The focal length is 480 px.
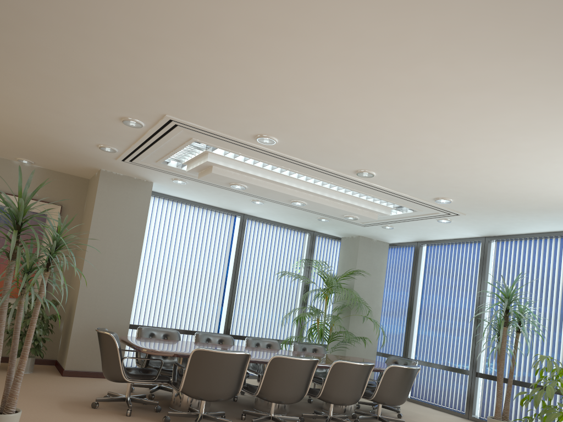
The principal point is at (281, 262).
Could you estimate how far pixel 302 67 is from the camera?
3.44 meters

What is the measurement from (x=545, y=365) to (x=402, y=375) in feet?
8.34

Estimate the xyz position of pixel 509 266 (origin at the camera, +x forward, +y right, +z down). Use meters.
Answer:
(7.90, 3.72, 0.06)

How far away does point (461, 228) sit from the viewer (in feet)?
25.8

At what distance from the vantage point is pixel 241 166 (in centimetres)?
590

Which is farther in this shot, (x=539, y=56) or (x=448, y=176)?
(x=448, y=176)

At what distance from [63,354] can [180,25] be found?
5.64m

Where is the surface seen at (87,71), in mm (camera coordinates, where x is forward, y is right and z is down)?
(3960, -1583, -1564)

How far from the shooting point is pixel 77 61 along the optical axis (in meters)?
3.81

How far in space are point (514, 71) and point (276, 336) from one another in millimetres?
7203

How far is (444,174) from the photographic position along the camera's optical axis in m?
5.30

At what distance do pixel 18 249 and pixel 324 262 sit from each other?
7510 millimetres

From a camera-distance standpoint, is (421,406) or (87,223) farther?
(421,406)

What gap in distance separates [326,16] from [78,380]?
5.84 meters

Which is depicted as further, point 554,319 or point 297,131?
point 554,319

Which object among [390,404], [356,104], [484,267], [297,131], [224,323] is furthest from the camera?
[224,323]

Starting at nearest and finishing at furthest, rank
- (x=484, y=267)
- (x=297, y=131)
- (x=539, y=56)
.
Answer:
(x=539, y=56)
(x=297, y=131)
(x=484, y=267)

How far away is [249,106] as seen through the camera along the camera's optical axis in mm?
4224

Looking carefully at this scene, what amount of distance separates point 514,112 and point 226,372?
348 cm

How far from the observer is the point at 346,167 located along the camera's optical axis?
218 inches

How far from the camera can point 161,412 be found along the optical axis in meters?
5.53

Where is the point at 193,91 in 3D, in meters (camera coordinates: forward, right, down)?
(4.07, -0.74, -1.44)

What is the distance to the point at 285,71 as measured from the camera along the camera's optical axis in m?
3.52
